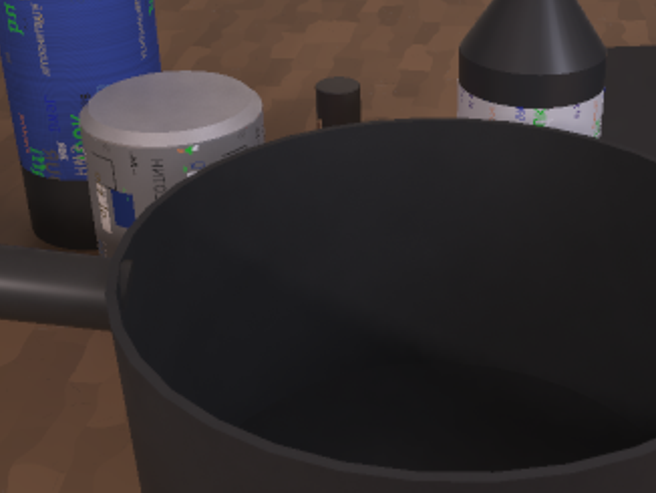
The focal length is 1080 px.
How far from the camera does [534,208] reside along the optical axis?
413 millimetres

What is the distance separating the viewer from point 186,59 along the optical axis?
80.0cm

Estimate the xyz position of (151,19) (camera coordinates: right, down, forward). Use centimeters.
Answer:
(-8.6, -11.2, 53.2)

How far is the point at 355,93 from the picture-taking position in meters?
0.589

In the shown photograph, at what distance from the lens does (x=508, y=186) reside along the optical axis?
1.355ft

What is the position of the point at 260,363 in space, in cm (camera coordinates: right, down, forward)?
(-2.6, 4.5, 42.8)

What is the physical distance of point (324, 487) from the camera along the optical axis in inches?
9.71

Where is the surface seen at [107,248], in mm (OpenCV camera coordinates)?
(-90, 0, 453)

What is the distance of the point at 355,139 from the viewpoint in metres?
0.406

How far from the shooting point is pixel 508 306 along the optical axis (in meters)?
0.438

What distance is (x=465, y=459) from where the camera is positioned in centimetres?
40.6

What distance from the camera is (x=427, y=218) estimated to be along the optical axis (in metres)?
0.426
